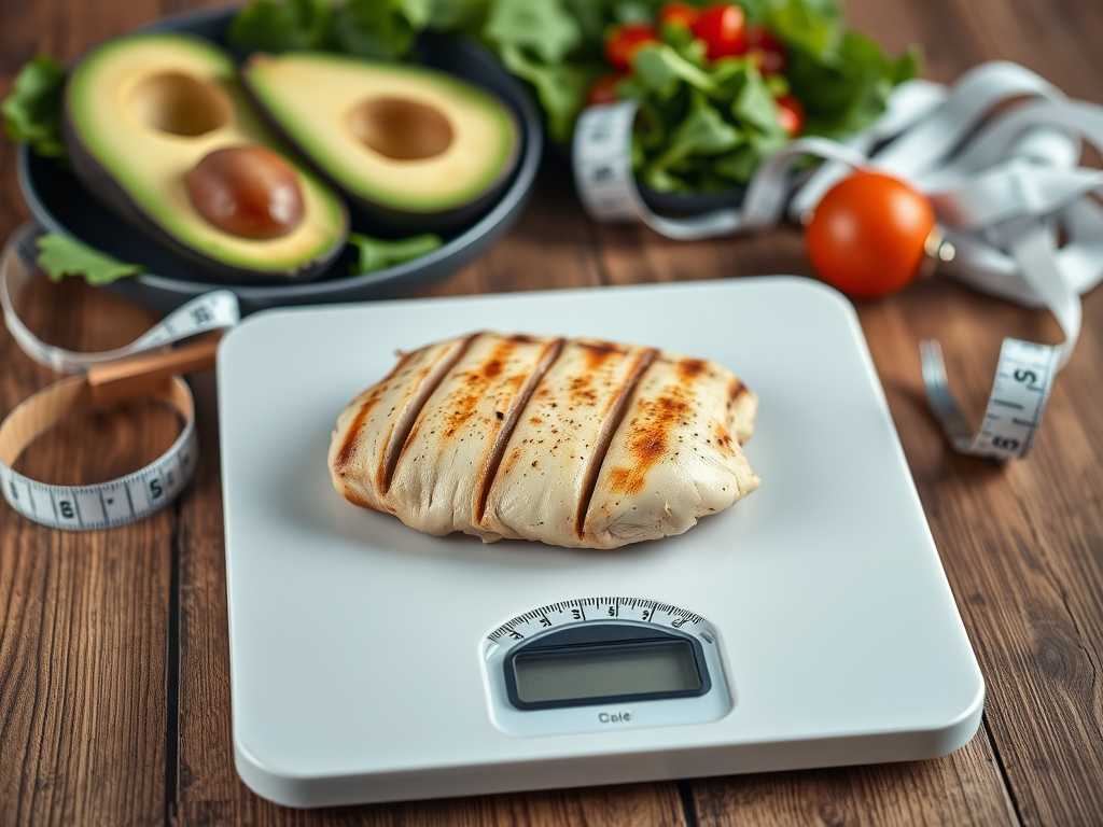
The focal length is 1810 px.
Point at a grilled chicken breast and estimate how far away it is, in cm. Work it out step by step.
Pixel: (547, 439)
Edges: (332, 439), (745, 439)
Apparent size = 745 - 332 = 413 px
Physical size ≈ 13.1 cm
Depth = focal length × physical size / apparent size = 1810 × 13.1 / 413 = 57.4 cm
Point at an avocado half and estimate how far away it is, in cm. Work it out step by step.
Pixel: (169, 137)
Edges: (83, 59), (315, 276)
Apparent size = √((315 - 83)² + (276 - 59)²) = 318 px
Physical size ≈ 12.2 cm
Depth = focal length × physical size / apparent size = 1810 × 12.2 / 318 = 69.4 cm
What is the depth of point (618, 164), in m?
0.738
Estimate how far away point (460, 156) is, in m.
0.721
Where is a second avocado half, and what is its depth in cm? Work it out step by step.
Pixel: (392, 134)
Edges: (241, 72), (506, 182)
Apparent size = √((506 - 241)² + (182 - 72)²) = 287 px
Physical size ≈ 11.5 cm
Depth = focal length × physical size / apparent size = 1810 × 11.5 / 287 = 72.5 cm
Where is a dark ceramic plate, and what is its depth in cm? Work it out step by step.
Pixel: (336, 282)
Edges: (41, 225), (535, 168)
Apparent size = √((535 - 41)² + (225 - 168)²) = 497 px
Physical size ≈ 19.9 cm
Depth = focal length × physical size / apparent size = 1810 × 19.9 / 497 = 72.5 cm
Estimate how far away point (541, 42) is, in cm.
76.8
